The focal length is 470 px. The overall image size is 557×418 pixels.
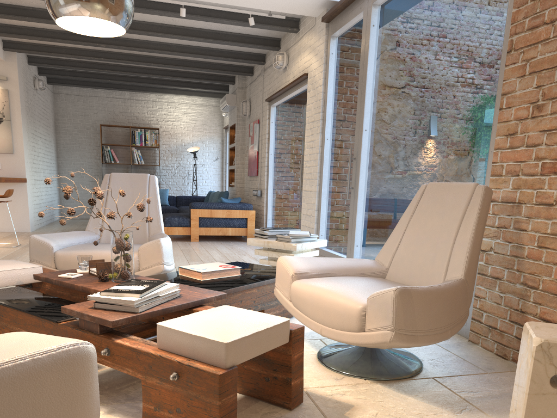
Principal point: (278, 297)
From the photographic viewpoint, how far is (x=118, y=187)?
161 inches

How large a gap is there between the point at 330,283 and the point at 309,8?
13.6 feet

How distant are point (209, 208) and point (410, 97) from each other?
4491 millimetres

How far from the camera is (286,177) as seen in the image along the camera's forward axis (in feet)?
23.5

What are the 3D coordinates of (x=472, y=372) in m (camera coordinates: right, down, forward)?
(1.04, 0.40, 2.54)

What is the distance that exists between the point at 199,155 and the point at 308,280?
1018 cm

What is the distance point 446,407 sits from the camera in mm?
2111

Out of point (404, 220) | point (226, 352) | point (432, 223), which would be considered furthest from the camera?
point (404, 220)

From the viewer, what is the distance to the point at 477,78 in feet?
10.0

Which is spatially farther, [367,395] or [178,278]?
[178,278]

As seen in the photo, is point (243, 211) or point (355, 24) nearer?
point (355, 24)

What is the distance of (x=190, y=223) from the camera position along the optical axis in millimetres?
7719

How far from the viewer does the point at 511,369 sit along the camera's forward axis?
2605 mm

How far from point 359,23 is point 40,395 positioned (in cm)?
479

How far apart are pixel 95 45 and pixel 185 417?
7300 millimetres

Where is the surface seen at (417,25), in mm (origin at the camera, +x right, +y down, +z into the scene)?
(1084, -2117, 3699)

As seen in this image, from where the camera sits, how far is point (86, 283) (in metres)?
2.54

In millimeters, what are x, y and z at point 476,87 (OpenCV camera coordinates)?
(1280, -1360, 3071)

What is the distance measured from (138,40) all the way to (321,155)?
12.5 ft

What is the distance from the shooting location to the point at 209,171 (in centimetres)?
1212

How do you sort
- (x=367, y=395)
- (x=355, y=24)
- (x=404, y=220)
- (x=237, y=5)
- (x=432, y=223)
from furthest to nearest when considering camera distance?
(x=237, y=5) > (x=355, y=24) > (x=404, y=220) > (x=432, y=223) > (x=367, y=395)

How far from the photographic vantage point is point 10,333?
1.37m

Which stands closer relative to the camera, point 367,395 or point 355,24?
point 367,395
